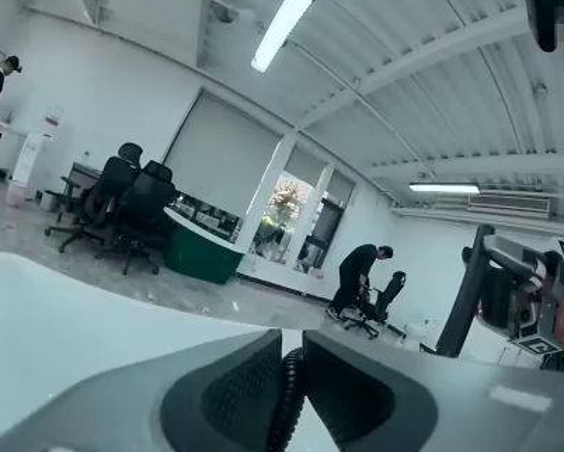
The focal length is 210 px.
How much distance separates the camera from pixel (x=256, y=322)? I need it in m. It's 2.149 meters away.
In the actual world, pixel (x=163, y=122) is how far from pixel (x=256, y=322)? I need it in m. They're about 3.010 meters apart.
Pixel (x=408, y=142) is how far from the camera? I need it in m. I'd say 2.685 meters.
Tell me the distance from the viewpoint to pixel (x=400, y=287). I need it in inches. Roughly 114.1 inches.
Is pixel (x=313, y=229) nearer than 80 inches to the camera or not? Nope
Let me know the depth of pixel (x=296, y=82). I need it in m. Roughly 2.514 meters from the viewpoint.
